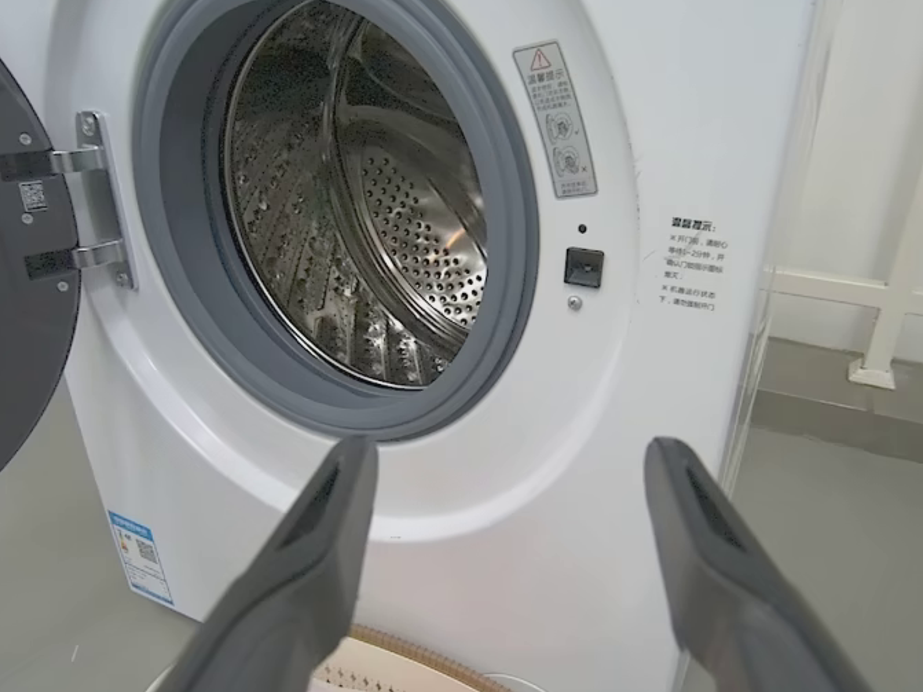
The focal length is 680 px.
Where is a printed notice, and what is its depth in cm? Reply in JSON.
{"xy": [541, 63], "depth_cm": 35.7}
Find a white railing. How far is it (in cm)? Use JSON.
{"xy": [896, 297], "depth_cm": 101.1}
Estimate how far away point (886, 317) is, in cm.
102.5
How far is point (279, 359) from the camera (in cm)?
57.4
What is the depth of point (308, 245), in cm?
76.5
